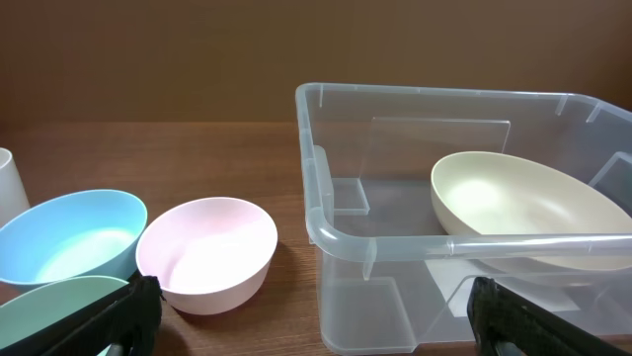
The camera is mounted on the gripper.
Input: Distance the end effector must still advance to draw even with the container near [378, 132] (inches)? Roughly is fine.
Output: Approximately 13 in.
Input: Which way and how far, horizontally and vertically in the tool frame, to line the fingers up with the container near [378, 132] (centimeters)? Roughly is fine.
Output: Shift 8 cm right and 5 cm down.
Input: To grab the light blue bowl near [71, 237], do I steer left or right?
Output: For the light blue bowl near [71, 237], it's left.
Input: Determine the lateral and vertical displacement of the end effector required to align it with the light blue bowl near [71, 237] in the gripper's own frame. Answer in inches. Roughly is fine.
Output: Move 10 in left and 5 in down.
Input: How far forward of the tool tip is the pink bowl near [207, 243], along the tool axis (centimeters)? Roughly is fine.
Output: About 20 cm.
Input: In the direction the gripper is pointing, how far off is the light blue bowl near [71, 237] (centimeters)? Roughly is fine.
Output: That'd be 20 cm.
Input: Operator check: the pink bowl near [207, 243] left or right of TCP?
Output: For the pink bowl near [207, 243], it's left.
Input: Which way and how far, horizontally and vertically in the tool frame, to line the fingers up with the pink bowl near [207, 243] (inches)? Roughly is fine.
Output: You'd move 4 in left and 5 in down.
